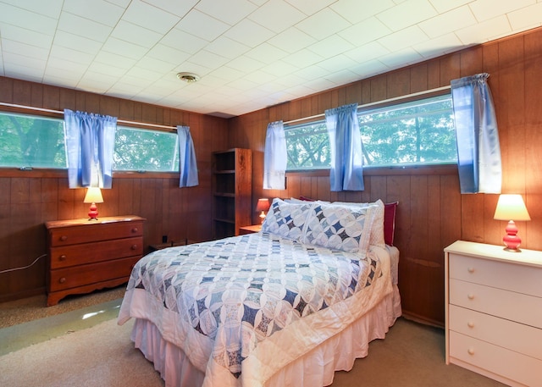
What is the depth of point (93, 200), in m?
3.307
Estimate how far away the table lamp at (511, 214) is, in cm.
194.9
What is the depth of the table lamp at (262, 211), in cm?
377.1
